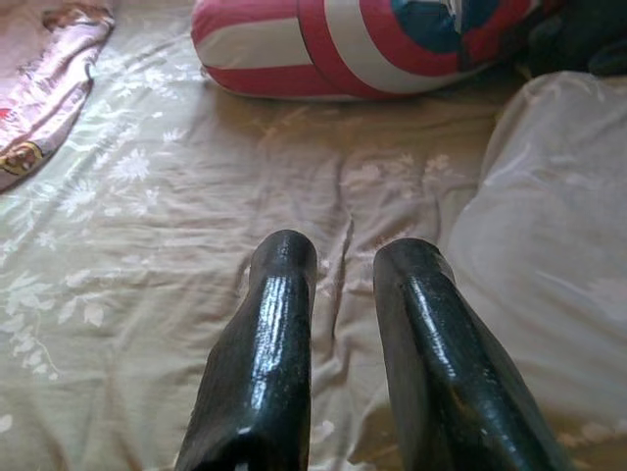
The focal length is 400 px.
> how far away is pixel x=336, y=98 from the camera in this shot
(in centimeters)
75.2 centimeters
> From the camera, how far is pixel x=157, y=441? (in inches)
16.4 inches
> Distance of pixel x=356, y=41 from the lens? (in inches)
25.6 inches
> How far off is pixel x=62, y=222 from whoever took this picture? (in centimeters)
63.8 centimeters
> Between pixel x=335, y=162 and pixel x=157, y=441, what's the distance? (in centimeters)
47.8 centimeters
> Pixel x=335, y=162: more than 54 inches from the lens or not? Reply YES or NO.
NO
